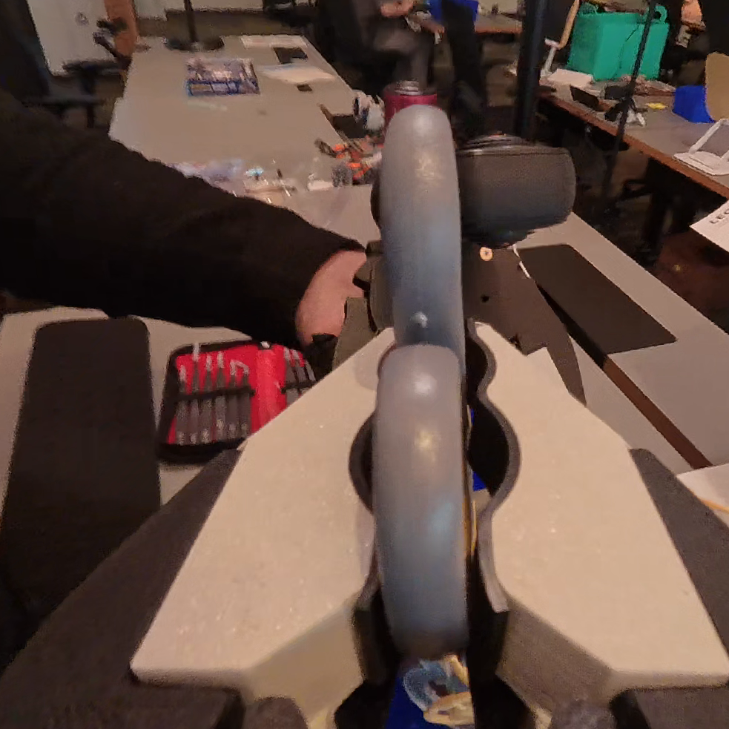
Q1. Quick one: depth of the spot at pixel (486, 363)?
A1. About 11.7 cm.

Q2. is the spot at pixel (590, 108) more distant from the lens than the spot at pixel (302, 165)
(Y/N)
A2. Y.

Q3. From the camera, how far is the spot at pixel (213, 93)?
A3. About 207.2 cm.

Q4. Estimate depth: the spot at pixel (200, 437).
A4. About 52.3 cm.

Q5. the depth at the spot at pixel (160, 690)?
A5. About 6.3 cm.

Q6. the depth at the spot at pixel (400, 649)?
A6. About 7.3 cm.

